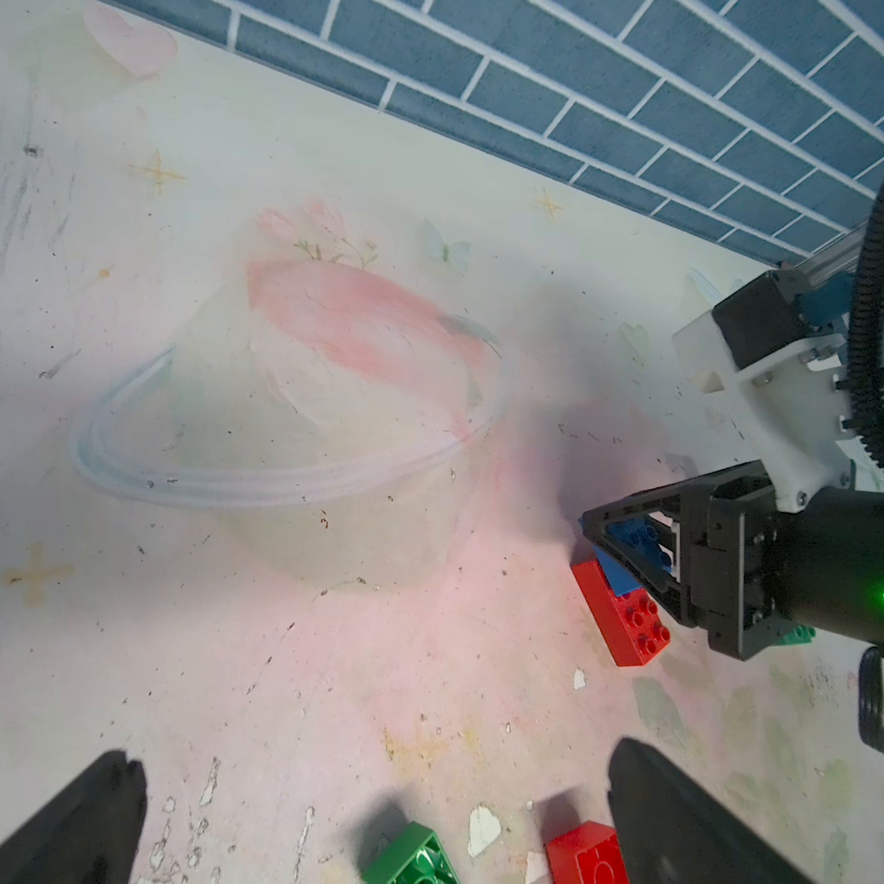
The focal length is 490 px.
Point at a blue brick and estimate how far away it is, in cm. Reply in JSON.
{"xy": [281, 50], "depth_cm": 36.4}
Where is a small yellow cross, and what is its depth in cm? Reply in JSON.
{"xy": [15, 575], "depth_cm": 19.5}
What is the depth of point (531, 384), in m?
0.353
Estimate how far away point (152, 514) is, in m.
0.223
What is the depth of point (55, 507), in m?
0.209
